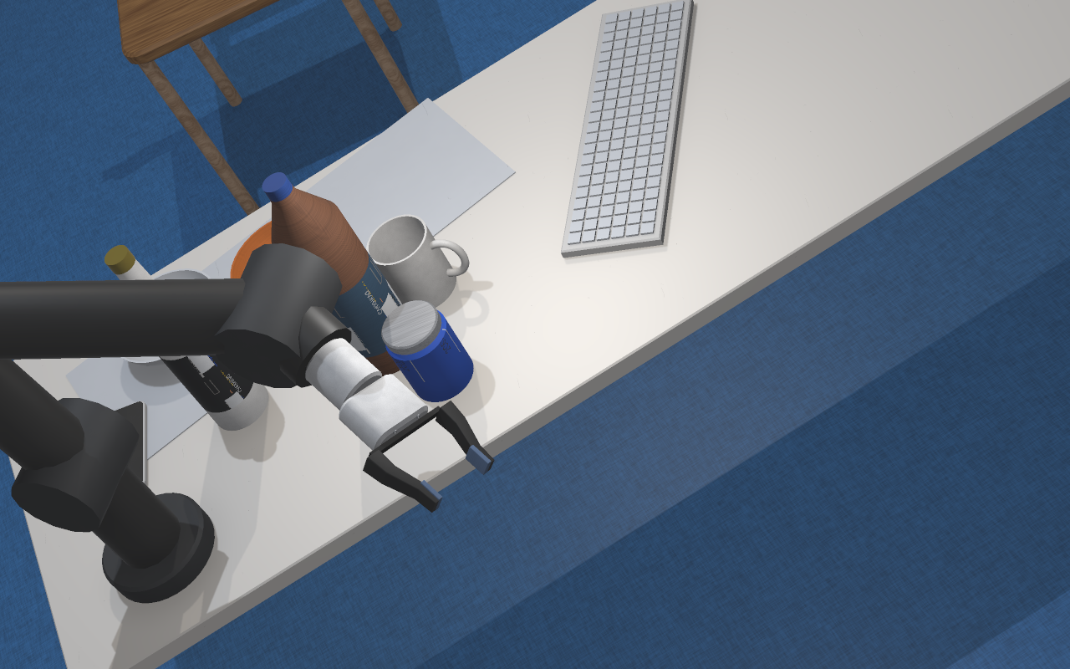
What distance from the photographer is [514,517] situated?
2.66 metres

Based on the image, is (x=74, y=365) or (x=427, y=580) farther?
(x=427, y=580)

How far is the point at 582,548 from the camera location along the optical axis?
2578 millimetres

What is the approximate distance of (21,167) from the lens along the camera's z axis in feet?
12.33

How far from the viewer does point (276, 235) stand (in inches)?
75.64

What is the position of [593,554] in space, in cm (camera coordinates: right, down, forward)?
(8.8, 33.3, 256.4)

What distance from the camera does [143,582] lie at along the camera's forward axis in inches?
77.48

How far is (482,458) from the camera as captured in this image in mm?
1708

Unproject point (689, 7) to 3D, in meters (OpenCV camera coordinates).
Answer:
(0.209, -0.442, 2.284)

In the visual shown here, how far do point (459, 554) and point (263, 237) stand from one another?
65.2 cm

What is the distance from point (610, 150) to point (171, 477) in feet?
2.27

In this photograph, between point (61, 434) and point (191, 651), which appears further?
point (191, 651)

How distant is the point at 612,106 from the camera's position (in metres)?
2.21

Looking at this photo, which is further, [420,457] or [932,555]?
[932,555]

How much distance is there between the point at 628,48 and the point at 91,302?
88.3 centimetres

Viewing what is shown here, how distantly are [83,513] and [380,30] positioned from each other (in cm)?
193.6

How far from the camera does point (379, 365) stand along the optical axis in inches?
81.34
